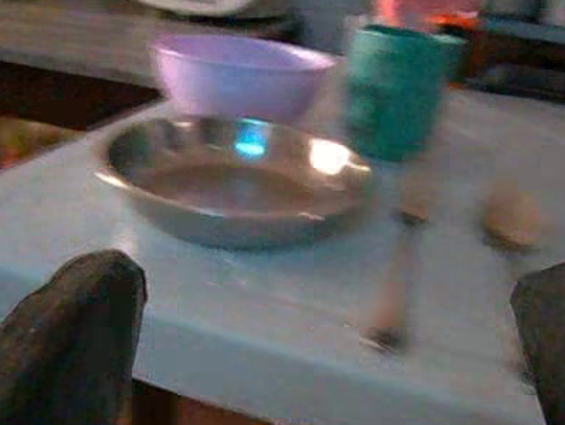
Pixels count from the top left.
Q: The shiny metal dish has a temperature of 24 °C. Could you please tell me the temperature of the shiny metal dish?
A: 24 °C
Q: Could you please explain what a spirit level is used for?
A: A spirit level is used to check whether a surface is perfectly horizontal or vertical.
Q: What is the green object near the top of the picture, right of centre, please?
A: A green cup
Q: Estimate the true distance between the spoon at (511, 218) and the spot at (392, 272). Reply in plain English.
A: Close to 10.4 cm.
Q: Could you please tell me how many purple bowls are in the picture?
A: There is one purple bowl.
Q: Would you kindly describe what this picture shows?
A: A blurry view of a pale tabletop with a shiny metal dish, a bowl, a cup and some utensils on it, with dark gripper fingers at the lower edges.
